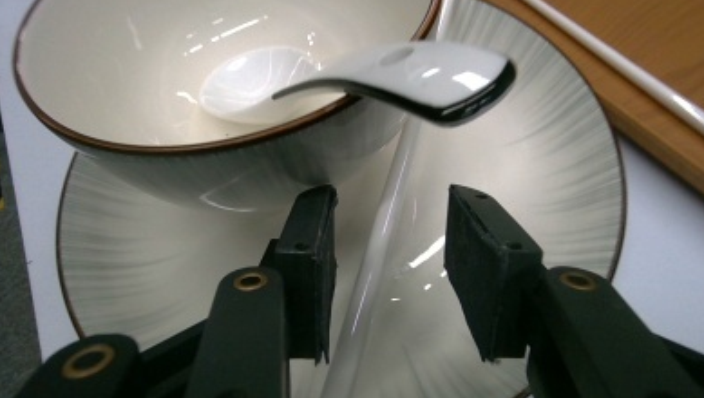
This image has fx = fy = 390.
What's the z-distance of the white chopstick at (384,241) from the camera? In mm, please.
I'd say 134 millimeters.
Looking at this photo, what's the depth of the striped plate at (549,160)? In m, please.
The depth is 0.136 meters.
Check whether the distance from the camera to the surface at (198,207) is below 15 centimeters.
Yes
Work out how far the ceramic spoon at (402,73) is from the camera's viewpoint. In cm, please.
Around 6.5 centimeters.
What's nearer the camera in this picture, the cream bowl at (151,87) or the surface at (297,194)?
Closer: the surface at (297,194)
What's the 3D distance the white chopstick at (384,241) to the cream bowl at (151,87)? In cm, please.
Just about 9.6 centimeters.
